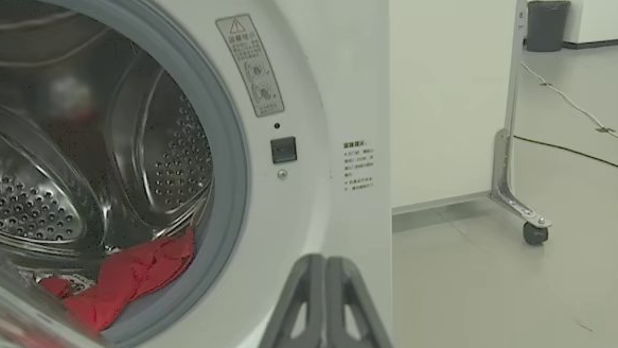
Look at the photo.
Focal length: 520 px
Tell me the distance between the surface at column 286, row 246 and the surface at column 522, row 150. around 147.6 cm
Calculate the distance from the surface at column 258, row 155 to the surface at column 491, row 19. around 85.5 cm
Is it the surface at column 491, row 19 or the surface at column 286, row 246 that's farther from the camera? the surface at column 491, row 19
Is it more than 93 cm from the camera to the surface at column 522, row 150? True or false? true
